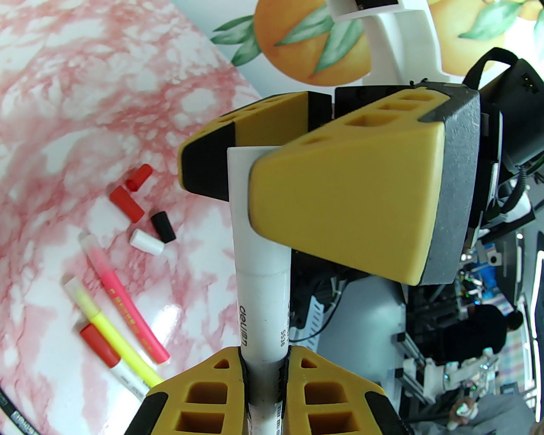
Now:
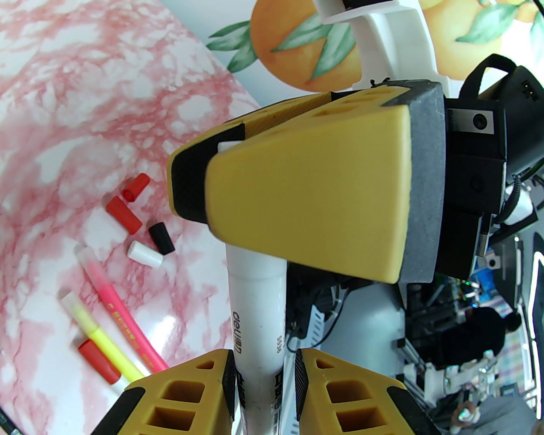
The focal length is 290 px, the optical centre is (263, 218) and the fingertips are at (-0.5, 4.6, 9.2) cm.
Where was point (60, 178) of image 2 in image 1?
[65, 168]
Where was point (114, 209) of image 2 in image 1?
[117, 198]
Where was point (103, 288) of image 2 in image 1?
[105, 274]
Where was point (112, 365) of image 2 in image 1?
[112, 348]
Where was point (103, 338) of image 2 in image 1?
[105, 323]
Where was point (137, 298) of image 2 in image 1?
[138, 284]
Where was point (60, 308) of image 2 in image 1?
[63, 293]
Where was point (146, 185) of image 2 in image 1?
[149, 176]
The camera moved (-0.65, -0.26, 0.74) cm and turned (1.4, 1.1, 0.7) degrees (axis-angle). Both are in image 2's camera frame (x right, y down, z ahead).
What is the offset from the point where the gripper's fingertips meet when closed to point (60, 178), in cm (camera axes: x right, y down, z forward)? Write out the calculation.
Match in image 1: (65, 168)
Lens distortion: small
Without the rotation = (65, 168) rotated by (-1.4, -1.1, -0.7) degrees = (57, 177)
Disparity in x = 57 - 60 = -3 px, too small to triangulate
Depth ~ 20.7 cm
Right of the camera ~ -18.4 cm
Down from the camera ~ -3.7 cm
Offset = (right, down, depth) - fingertips = (-18.4, -3.7, 20.7) - (-0.5, 4.6, 9.2) = (-17.9, -8.3, 11.5) cm
Between the fingers? no
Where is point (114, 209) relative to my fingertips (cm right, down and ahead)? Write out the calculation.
Match in image 1: (117, 198)
Lens distortion: small
Without the rotation = (117, 198) rotated by (-1.4, -1.1, -0.7) degrees = (110, 207)
Disparity in x = 110 - 114 = -4 px, too small to triangulate
Depth ~ 23.4 cm
Right of the camera ~ -13.5 cm
Down from the camera ~ -0.9 cm
Offset = (right, down, depth) - fingertips = (-13.5, -0.9, 23.4) - (-0.5, 4.6, 9.2) = (-13.0, -5.5, 14.2) cm
Between the fingers? no
